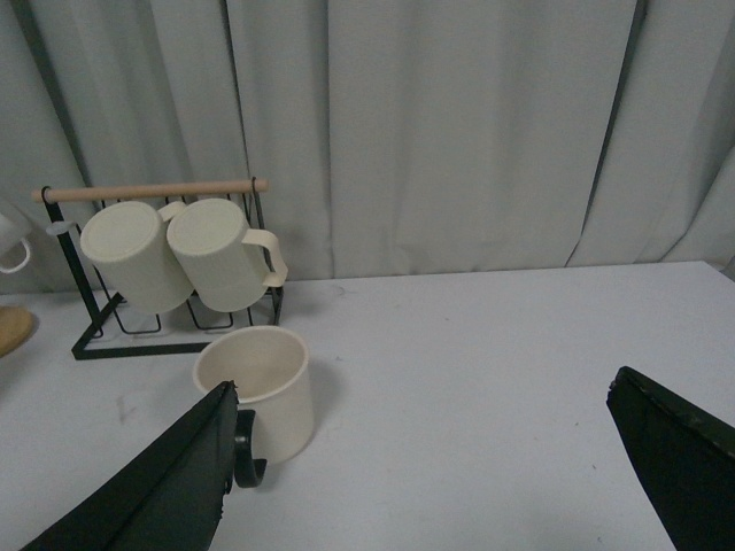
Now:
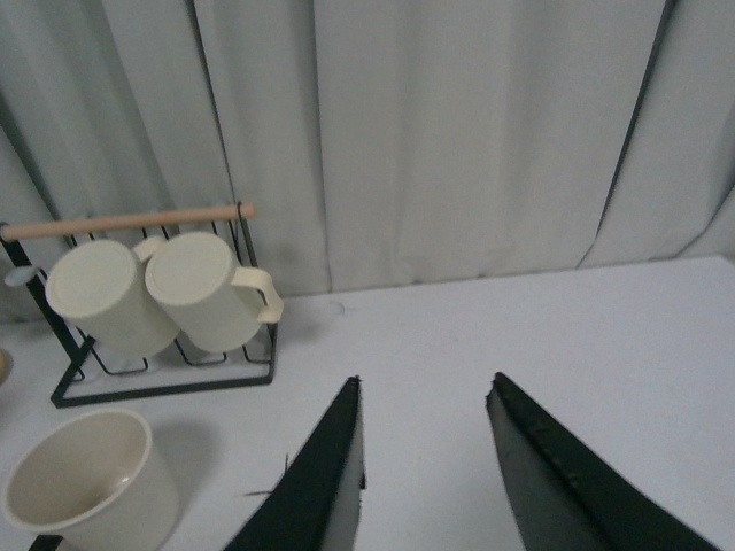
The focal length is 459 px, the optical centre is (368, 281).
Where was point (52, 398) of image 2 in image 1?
[72, 350]
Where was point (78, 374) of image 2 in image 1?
[98, 332]
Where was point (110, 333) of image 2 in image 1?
[132, 282]
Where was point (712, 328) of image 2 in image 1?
[689, 320]
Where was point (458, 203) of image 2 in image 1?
[452, 195]
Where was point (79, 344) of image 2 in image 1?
[101, 308]
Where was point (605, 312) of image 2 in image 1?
[589, 303]
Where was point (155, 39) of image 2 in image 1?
[192, 32]
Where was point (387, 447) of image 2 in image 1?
[375, 401]
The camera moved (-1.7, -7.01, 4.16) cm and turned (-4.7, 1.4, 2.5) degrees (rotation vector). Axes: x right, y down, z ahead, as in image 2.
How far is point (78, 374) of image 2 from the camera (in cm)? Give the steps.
In image 1: (98, 332)
Lens distortion: small
Without the rotation = (98, 332) rotated by (4.7, -1.4, -2.5) degrees = (86, 307)
Parallax in y = 307 - 374 = -67 px
Pixels from centre = 307 - 281 = 26 px
Depth = (focal length * move down - pixels from centre * move ahead) / parallax = (459 * (-7.01) - 26 * 4.16) / (-67) = (-3217.59 - 108.16) / (-67) = -3325.75 / (-67) = 49.6 cm
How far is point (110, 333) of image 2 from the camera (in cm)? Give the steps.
In image 1: (132, 282)
Lens distortion: small
Without the rotation = (132, 282) rotated by (4.7, -1.4, -2.5) degrees = (117, 255)
Parallax in y = 255 - 333 = -78 px
Pixels from centre = 255 - 281 = -26 px
Depth = (focal length * move down - pixels from centre * move ahead) / parallax = (459 * (-7.01) - (-26) * 4.16) / (-78) = (-3217.59 - (-108.16)) / (-78) = -3109.43 / (-78) = 39.9 cm
